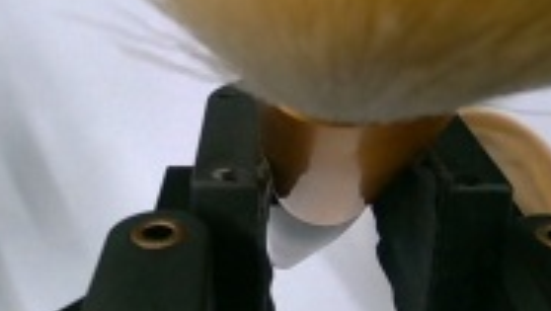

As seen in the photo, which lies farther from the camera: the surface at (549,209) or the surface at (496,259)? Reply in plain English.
Looks like the surface at (549,209).
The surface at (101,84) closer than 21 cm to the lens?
no
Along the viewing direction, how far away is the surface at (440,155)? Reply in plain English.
It's about 8.0 cm away.
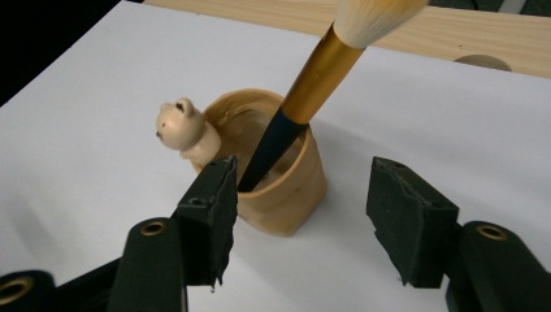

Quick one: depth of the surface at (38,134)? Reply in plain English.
Depth: 37.0 cm.
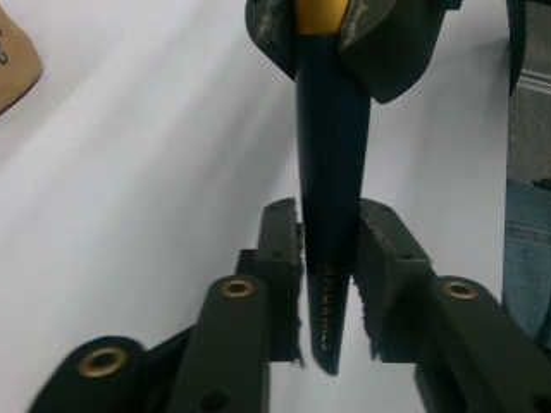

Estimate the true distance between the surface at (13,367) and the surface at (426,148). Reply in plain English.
Approximately 23.7 cm.
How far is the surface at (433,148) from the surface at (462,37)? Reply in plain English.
It's about 11.6 cm.
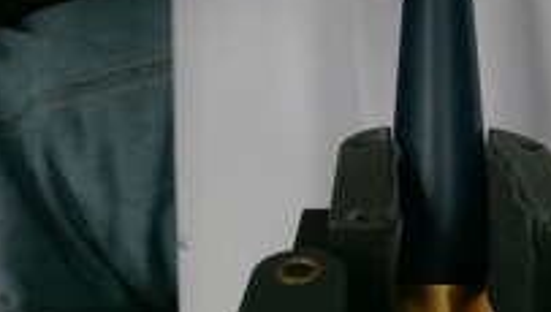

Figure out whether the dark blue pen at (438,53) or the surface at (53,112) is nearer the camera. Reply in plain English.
The dark blue pen at (438,53), it seems.
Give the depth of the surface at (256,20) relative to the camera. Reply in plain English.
Around 21.2 cm.
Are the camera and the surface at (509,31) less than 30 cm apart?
yes
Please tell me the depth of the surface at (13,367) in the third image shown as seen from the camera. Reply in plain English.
16.6 cm from the camera.
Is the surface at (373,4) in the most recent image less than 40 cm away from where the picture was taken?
yes
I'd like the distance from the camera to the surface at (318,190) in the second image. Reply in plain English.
The depth is 18.7 cm.
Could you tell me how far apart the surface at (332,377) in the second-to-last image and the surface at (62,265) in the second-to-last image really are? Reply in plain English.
Roughly 14.0 cm in a straight line.
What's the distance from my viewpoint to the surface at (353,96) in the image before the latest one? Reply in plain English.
I'd say 7.9 cm.
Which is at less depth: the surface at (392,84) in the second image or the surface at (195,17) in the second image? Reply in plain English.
the surface at (392,84) in the second image
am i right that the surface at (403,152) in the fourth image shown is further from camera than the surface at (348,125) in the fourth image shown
no
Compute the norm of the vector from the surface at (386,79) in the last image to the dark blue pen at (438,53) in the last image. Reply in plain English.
Somewhere around 9.7 cm.
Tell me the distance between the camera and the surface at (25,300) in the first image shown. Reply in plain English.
Somewhere near 34.6 cm.
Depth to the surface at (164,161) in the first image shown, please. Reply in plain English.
The surface at (164,161) in the first image shown sits about 37.6 cm away.
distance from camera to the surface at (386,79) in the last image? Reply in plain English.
I'd say 19.1 cm.
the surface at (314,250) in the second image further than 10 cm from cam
yes
